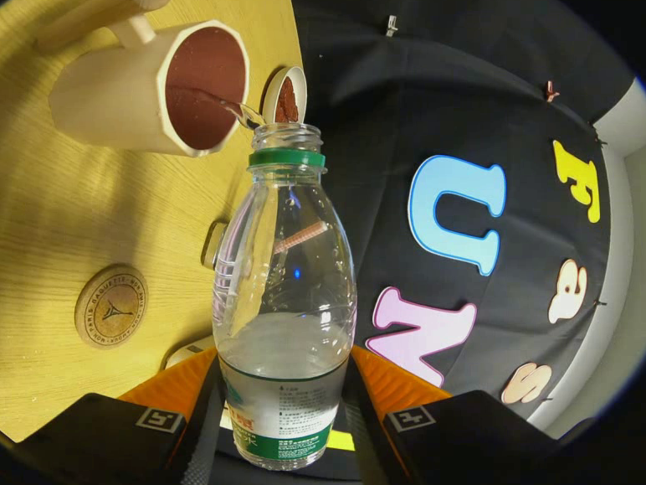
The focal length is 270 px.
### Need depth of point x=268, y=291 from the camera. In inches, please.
3.7

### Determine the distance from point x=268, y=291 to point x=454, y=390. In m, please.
0.789

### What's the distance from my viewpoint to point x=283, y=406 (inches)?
3.8

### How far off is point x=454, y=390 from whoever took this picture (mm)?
597

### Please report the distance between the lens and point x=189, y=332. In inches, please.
12.7

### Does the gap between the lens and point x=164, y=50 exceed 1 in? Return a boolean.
True

